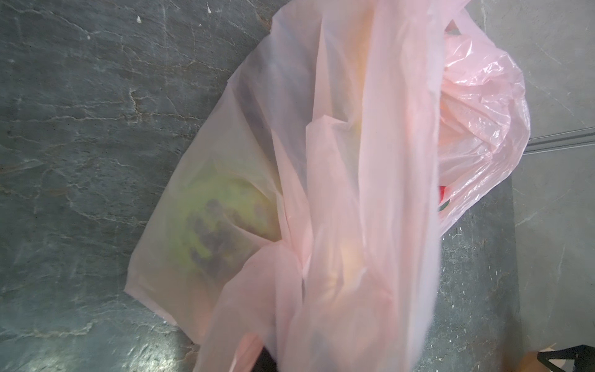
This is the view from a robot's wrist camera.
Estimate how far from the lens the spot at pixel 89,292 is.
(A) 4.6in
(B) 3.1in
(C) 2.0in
(A) 4.6in
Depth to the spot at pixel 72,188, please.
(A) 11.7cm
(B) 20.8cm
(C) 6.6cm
(A) 11.7cm
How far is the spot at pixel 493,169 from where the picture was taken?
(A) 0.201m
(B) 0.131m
(A) 0.201m
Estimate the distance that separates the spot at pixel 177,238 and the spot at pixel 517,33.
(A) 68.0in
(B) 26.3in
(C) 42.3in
(B) 26.3in
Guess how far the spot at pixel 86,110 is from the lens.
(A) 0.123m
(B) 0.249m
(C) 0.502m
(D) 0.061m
(A) 0.123m
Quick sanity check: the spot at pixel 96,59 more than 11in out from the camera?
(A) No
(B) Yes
(A) No
